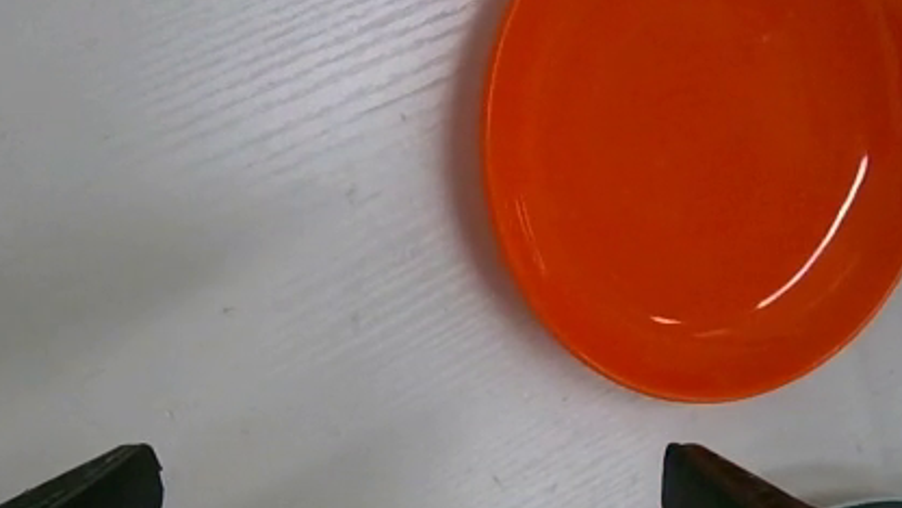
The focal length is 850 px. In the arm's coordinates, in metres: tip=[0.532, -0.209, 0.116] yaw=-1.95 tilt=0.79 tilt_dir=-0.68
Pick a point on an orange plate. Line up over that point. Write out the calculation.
Orange plate: at (718, 92)
Going straight down, the gripper lands at: (325, 386)
Gap right in the picture ≈ 0.115 m
Gap up in the picture ≈ 0.081 m
Picture right, in the arm's axes = (cos(yaw), sin(yaw)) = (cos(-1.95), sin(-1.95)) = (-0.370, -0.929)
Picture up, in the arm's axes = (-sin(yaw), cos(yaw)) = (0.929, -0.370)
Move = gap right × picture right + gap up × picture up = 0.115 × (-0.370, -0.929) + 0.081 × (0.929, -0.370) = (0.033, -0.137) m
New position = tip + move = (0.532, -0.209) + (0.033, -0.137) = (0.565, -0.346) m
Distance to move = √(0.033² + (-0.137)²) = 0.141 m
Already lined up (within 0.02 m)? 0.141 ≥ 0.02, so no
